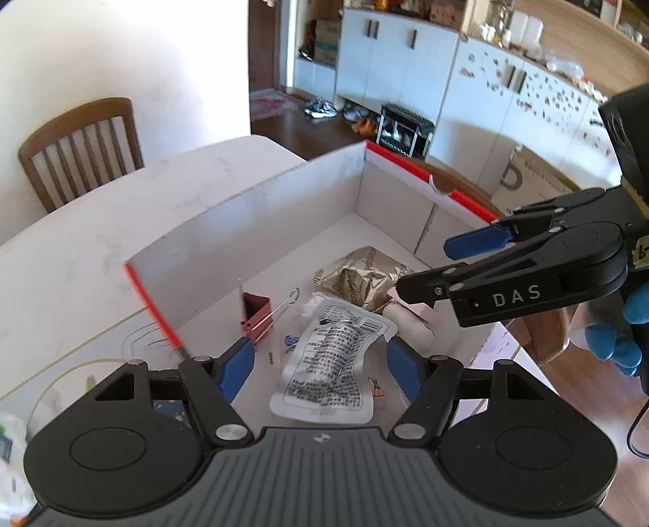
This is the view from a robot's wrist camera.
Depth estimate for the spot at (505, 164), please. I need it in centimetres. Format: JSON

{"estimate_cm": 144.3}

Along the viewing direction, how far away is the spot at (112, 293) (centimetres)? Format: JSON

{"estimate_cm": 28.6}

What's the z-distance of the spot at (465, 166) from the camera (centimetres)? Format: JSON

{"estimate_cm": 167.6}

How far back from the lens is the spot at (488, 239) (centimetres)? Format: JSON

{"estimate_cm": 17.5}

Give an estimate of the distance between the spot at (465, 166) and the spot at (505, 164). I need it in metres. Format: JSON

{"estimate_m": 0.283}

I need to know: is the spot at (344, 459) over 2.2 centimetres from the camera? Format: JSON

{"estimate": true}

